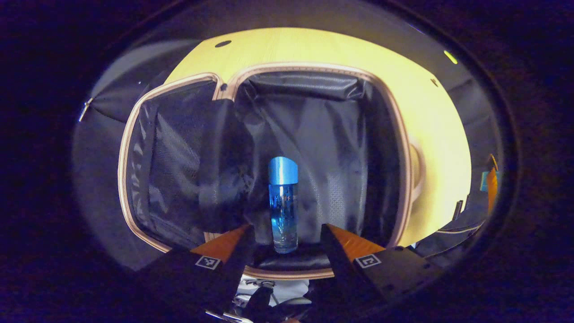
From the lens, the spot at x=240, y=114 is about 7 in away.
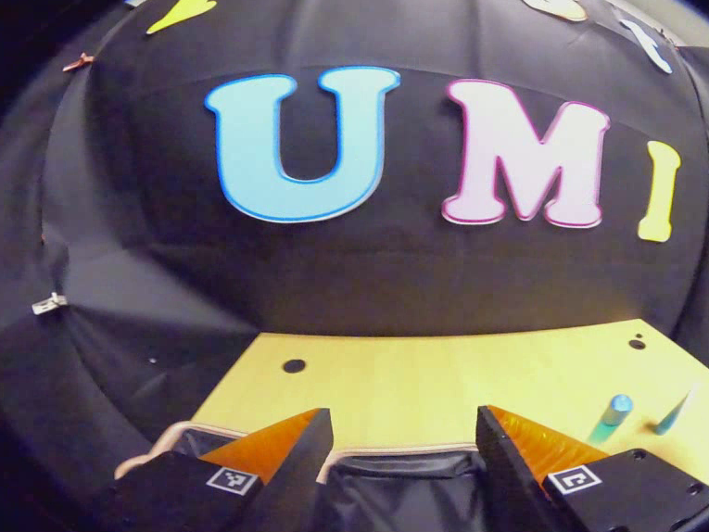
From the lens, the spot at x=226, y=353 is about 30 in away.
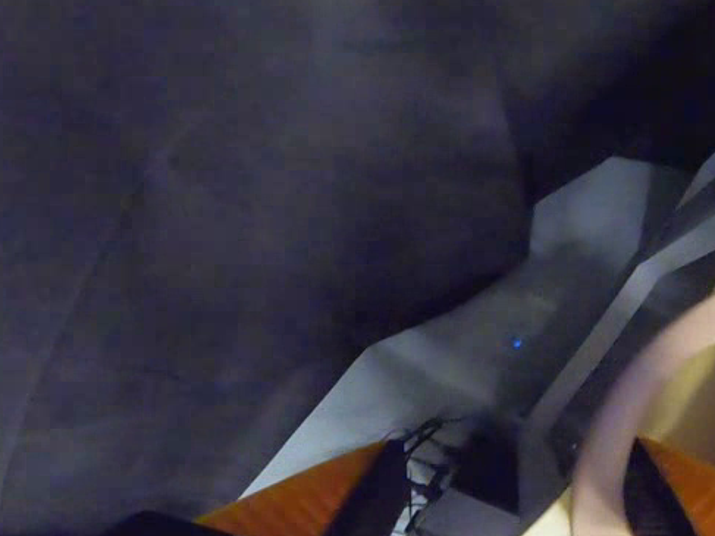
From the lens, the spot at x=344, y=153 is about 16 in away.
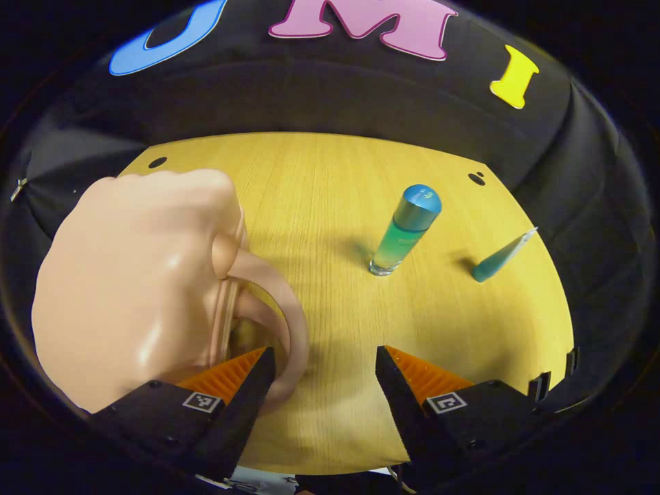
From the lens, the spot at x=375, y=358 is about 8 in away.
